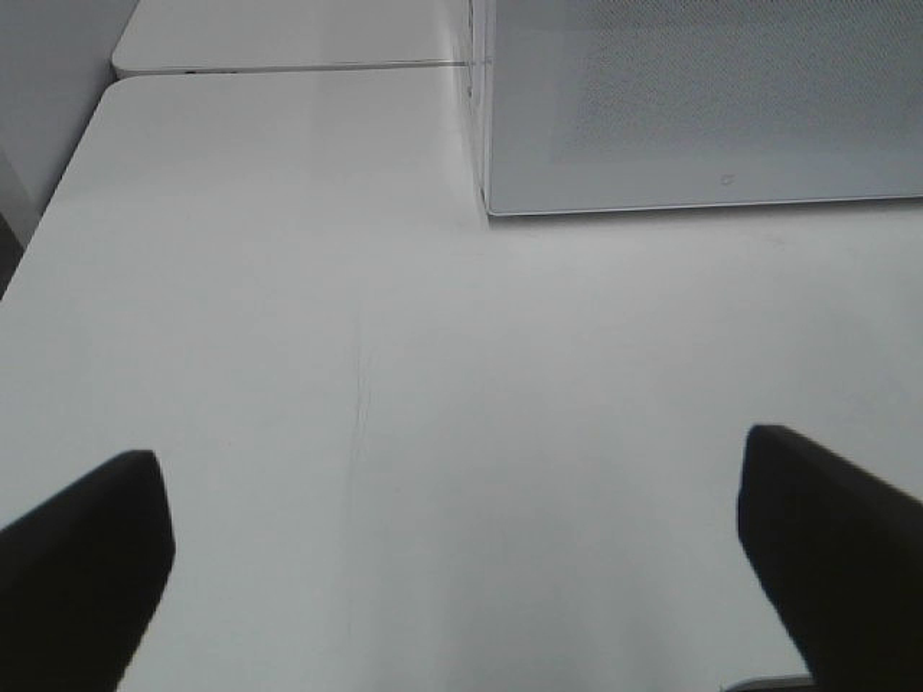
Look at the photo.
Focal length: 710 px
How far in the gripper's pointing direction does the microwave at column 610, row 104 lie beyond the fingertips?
16.0 inches

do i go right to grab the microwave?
yes

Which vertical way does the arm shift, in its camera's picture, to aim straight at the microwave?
up

